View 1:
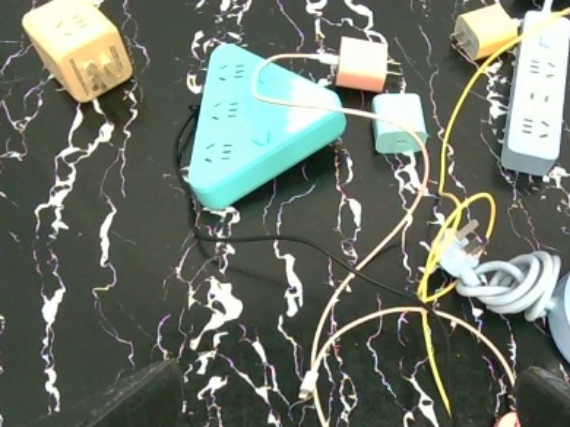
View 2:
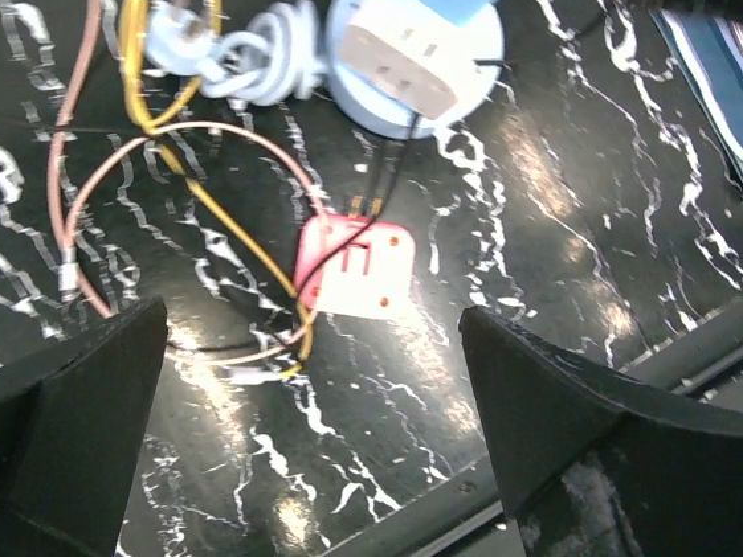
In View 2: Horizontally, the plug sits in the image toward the left.
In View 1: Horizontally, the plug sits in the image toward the right.
